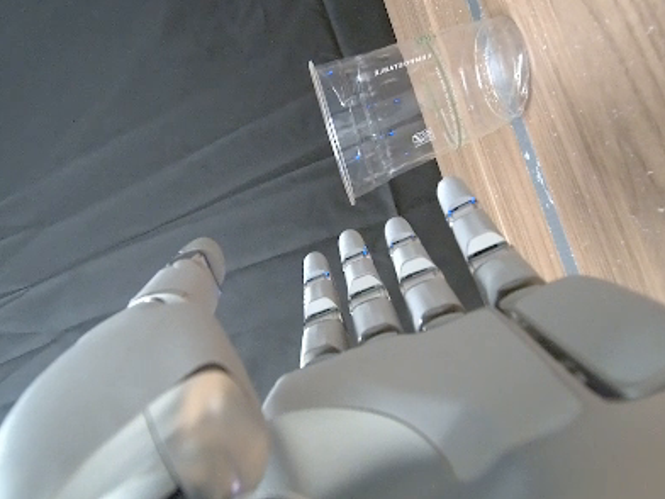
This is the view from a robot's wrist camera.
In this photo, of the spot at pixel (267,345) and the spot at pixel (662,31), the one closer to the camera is the spot at pixel (662,31).
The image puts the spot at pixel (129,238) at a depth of 60 centimetres.
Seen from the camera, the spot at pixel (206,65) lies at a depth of 61 centimetres.
